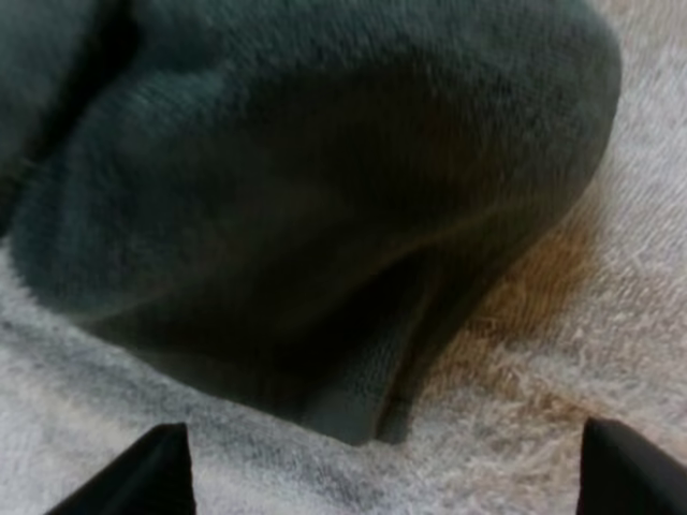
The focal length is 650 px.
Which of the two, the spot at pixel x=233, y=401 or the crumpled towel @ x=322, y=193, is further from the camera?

spot at pixel x=233, y=401

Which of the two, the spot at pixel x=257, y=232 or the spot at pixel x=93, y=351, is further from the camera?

spot at pixel x=93, y=351

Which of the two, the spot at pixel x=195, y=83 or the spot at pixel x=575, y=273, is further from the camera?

spot at pixel x=575, y=273

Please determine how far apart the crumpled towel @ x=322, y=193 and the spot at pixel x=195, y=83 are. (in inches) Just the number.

1.7

